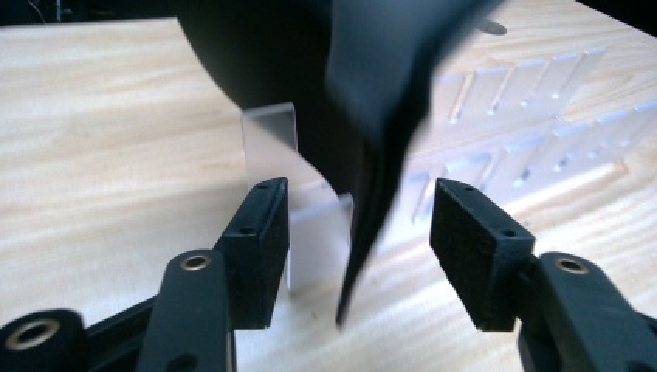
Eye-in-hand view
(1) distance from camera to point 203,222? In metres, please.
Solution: 0.262 metres.
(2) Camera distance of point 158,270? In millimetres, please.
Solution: 214 millimetres.
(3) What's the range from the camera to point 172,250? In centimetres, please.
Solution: 22.8 centimetres.
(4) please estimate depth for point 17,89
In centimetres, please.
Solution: 26.6 centimetres.
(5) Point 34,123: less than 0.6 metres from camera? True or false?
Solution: True.
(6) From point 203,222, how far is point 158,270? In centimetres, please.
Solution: 5.6 centimetres.
